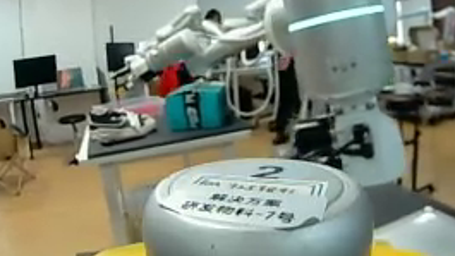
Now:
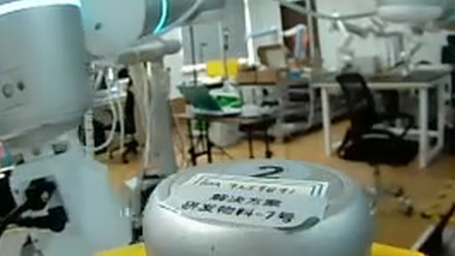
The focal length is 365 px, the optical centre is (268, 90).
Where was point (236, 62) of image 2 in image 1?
[387, 41]
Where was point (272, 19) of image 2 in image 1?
[422, 0]
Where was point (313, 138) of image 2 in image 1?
out of view
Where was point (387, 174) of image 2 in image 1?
out of view
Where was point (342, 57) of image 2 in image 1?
out of view
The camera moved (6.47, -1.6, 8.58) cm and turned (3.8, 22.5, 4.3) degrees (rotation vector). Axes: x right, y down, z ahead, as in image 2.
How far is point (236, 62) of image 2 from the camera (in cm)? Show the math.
Match in image 1: (387, 41)
Lens distortion: too large to triangulate
Estimated depth ≈ 477.8 cm
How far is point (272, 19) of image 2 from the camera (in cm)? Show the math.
Match in image 1: (422, 0)
Lens distortion: too large to triangulate
Estimated depth ≈ 541.9 cm
